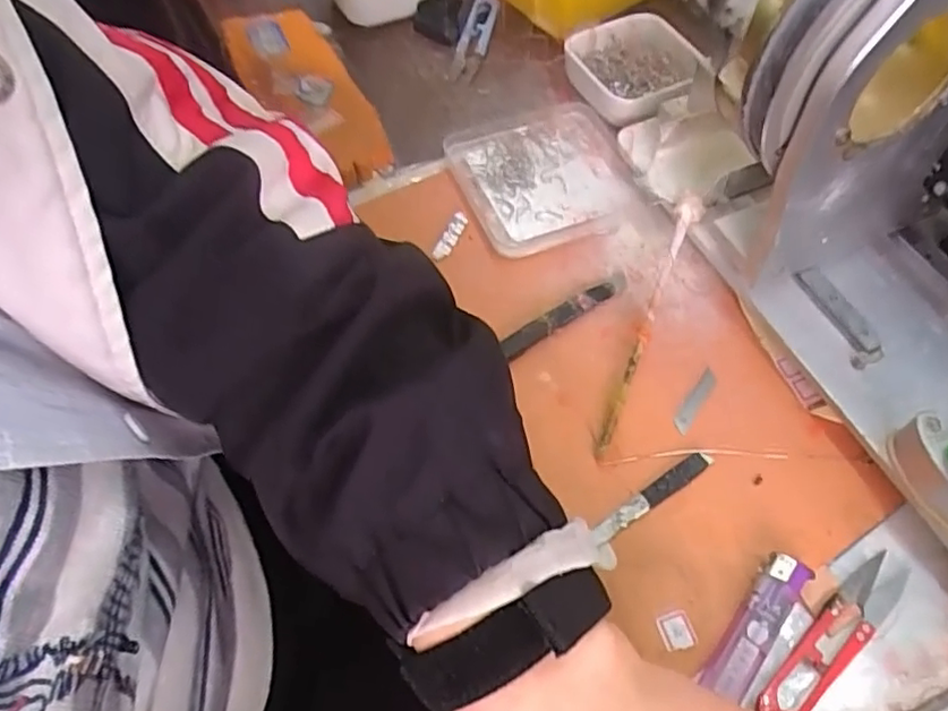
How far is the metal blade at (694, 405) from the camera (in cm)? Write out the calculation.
Endpoints: (712, 371), (677, 429)
Physical size ≈ 3.7 cm
Size in the image = sqrt((712 - 677)^2 + (429 - 371)^2) = 68 px
Focal length ≈ 680 px
Distance = focal length * physical size / size in the image = 680 * 3.7 / 68 = 37.0 cm
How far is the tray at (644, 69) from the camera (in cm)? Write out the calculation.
Endpoints: (581, 97), (678, 31)
Physical size ≈ 8.2 cm
Size in the image = sqrt((678 - 581)^2 + (97 - 31)^2) = 117 px
Distance = focal length * physical size / size in the image = 680 * 8.2 / 117 = 47.7 cm
